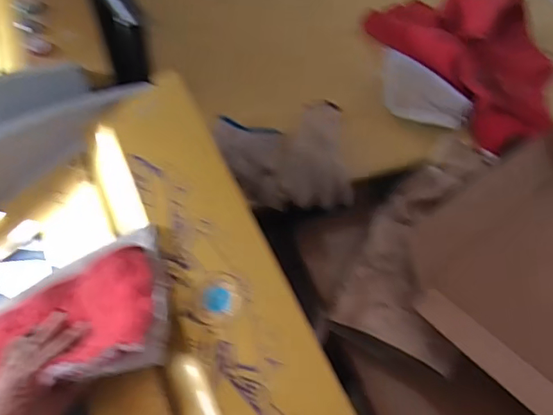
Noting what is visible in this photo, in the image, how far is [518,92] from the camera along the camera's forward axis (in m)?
0.860

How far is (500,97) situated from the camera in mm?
861

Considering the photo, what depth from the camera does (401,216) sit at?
0.787 meters

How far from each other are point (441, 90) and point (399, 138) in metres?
0.096

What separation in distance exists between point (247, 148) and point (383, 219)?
244mm

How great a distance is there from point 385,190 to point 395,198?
0.068 ft

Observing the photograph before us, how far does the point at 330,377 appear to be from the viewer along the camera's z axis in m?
0.411

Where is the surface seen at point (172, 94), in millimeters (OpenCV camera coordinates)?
(-124, -134, 584)

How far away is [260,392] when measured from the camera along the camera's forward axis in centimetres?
41.7

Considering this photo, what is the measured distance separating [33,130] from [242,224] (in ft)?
1.001

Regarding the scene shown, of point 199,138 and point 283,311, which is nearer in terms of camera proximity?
point 283,311

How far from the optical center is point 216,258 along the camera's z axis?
481 mm

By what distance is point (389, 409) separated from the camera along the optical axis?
716 millimetres

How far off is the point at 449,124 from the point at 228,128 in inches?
13.67

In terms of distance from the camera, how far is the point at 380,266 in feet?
2.402

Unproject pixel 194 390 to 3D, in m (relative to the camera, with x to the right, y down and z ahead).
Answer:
(-0.074, 0.165, 0.444)

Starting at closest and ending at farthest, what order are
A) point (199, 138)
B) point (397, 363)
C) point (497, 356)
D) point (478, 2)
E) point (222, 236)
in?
point (222, 236) → point (199, 138) → point (497, 356) → point (397, 363) → point (478, 2)

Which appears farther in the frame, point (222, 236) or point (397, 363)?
point (397, 363)

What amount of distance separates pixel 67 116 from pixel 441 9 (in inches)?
27.45

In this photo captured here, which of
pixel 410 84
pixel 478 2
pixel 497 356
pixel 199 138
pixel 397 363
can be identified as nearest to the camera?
pixel 199 138

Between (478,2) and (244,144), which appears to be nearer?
(244,144)

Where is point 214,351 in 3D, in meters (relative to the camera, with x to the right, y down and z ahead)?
(-0.055, 0.128, 0.438)

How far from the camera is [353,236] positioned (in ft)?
2.584
